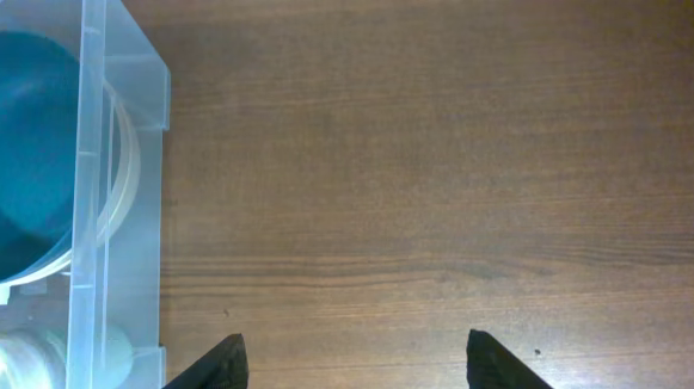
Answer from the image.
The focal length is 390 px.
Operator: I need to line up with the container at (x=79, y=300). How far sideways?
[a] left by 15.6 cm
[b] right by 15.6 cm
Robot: a
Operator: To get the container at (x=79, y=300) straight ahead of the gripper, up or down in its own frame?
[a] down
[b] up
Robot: a
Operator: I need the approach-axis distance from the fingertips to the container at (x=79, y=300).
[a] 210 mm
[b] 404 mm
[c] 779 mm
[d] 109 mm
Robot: d
